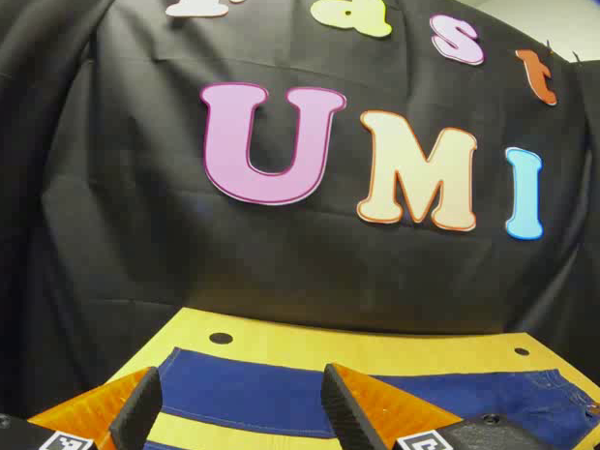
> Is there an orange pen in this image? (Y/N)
N.
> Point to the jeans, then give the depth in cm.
(244,401), 32.9 centimetres
